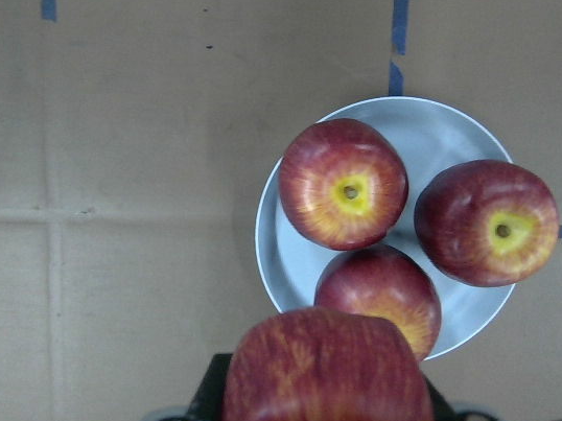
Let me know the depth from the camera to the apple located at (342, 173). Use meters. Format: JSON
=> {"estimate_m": 0.266}
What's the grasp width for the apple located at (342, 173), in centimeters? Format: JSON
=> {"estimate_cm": 7.4}
